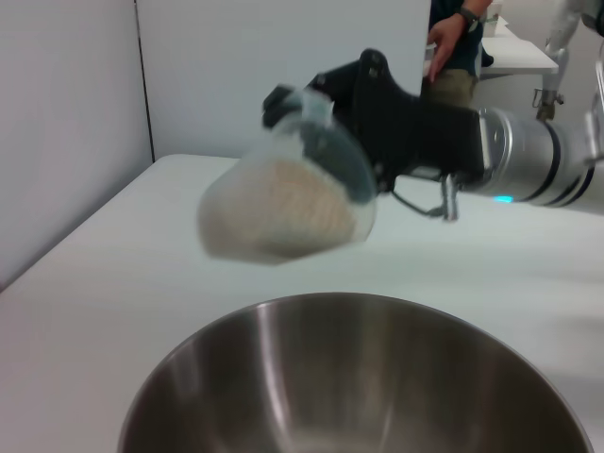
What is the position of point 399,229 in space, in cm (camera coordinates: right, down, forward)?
(11.6, 0.1, 63.9)

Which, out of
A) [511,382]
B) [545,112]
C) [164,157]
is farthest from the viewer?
[545,112]

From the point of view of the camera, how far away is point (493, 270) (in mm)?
566

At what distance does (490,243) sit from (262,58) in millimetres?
385

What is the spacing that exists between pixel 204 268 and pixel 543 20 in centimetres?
214.3

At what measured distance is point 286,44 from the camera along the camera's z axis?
0.760 metres

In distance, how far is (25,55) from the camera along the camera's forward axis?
1.825 ft

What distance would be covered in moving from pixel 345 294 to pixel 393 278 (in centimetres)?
19.9

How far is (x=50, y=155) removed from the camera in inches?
24.00

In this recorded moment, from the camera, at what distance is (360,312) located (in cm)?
36.3

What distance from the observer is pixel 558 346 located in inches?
18.33

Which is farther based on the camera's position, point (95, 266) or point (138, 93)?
point (138, 93)

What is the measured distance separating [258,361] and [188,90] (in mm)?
556

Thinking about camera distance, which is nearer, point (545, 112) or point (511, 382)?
point (511, 382)

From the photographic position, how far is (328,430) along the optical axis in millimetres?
373

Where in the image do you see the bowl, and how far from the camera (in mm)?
[359,377], 369 mm

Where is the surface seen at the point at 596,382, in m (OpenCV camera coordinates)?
(0.223, 0.114, 0.430)

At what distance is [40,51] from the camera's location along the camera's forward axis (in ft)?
1.897

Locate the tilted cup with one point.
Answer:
(282, 208)
